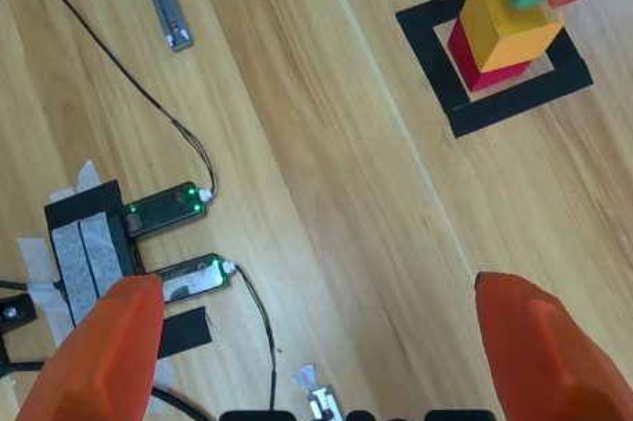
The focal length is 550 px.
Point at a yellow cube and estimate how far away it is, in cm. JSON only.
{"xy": [507, 35], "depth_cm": 29.6}
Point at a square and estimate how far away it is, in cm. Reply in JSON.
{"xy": [470, 115], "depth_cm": 37.1}
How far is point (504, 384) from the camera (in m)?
0.125
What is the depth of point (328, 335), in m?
0.359
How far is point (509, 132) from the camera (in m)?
0.368
